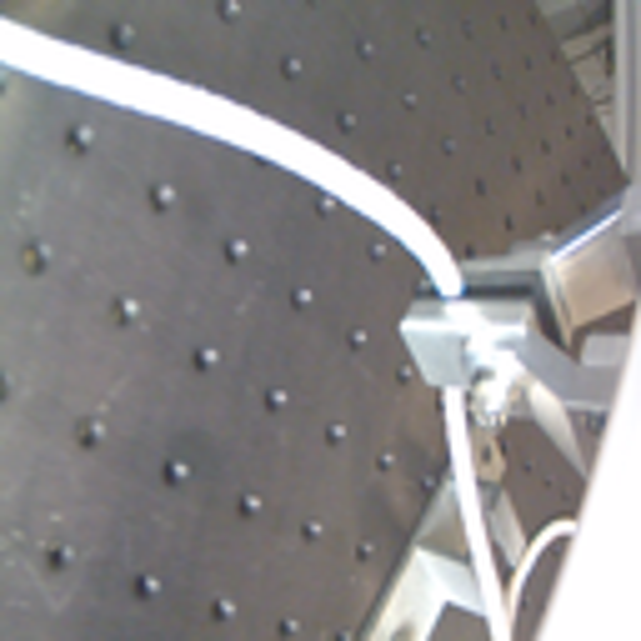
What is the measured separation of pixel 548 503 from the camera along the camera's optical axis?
0.851ft

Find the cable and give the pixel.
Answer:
[257, 137]

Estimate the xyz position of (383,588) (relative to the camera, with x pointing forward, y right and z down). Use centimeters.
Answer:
(18.3, 2.5, 7.4)

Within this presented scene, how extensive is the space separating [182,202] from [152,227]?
0.41 inches

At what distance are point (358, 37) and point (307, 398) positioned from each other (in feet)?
0.321

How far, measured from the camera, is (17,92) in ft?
0.363

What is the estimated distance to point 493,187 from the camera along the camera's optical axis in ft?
0.750

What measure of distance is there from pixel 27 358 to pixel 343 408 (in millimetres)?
98

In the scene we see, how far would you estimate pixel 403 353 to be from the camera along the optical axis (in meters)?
0.189

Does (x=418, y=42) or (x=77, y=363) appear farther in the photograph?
(x=418, y=42)

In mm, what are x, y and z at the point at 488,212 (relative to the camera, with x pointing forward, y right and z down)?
(225, 77, -36)

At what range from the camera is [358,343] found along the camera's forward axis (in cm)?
17.6

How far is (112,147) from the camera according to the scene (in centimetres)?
12.6

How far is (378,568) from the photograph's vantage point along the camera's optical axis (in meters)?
0.181

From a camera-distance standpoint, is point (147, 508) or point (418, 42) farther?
point (418, 42)

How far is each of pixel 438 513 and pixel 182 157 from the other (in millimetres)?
135

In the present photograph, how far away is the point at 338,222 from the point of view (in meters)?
0.171

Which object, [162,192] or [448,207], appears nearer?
[162,192]
